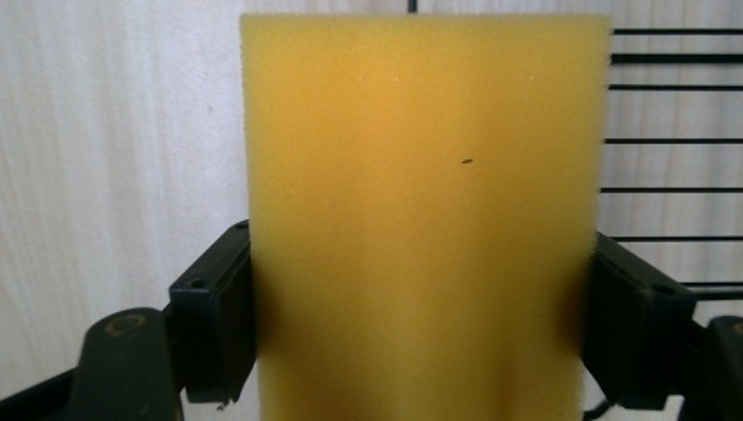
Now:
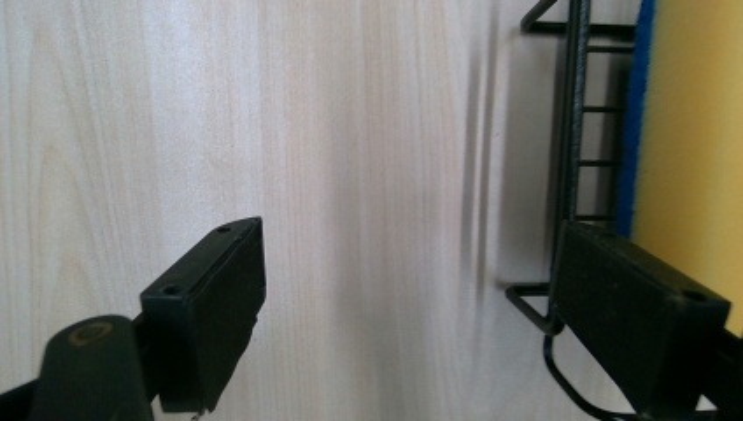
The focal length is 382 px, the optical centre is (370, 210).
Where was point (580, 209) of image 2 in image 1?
hidden
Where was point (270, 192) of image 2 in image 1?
[173, 219]
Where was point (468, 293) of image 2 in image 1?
hidden
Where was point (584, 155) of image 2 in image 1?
hidden
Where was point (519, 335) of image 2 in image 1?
hidden
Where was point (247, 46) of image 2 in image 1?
[143, 88]
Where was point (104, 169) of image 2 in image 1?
[21, 202]
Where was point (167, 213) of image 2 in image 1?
[81, 240]
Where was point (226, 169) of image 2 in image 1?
[132, 199]
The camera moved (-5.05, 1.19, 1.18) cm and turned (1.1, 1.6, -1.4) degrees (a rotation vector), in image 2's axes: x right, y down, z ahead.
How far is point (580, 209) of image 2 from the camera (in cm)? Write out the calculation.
In image 1: hidden, so can't triangulate
Depth ≈ 15.9 cm
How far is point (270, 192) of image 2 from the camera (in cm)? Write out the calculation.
In image 1: (173, 219)
Lens distortion: small
Without the rotation = (173, 219) rotated by (-1.1, -1.6, 1.4) degrees = (159, 222)
Shift in x = 159 - 270 = -111 px
Pixels from centre = 159 - 370 = -211 px
Depth = (focal length × move right - pixels from centre × move ahead) / shift = (382 × (-5.05) - (-211) × 1.18) / (-111) = (-1929.1 - (-248.98)) / (-111) = -1680.12 / (-111) = 15.1 cm
